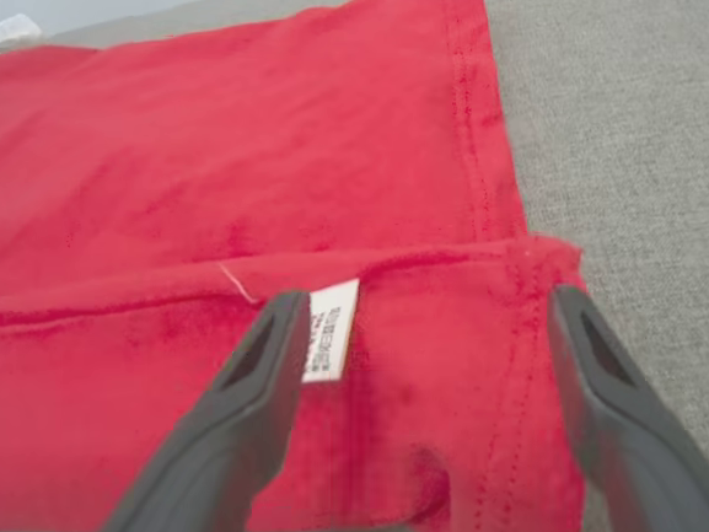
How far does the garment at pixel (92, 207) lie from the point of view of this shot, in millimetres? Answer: 242
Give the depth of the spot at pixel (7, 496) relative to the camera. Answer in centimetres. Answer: 17.1
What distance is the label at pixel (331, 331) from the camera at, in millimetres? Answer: 155
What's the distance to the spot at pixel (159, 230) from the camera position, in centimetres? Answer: 22.3
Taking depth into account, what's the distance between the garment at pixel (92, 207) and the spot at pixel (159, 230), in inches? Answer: 1.4
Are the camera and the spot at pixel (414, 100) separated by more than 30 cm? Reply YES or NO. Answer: NO.
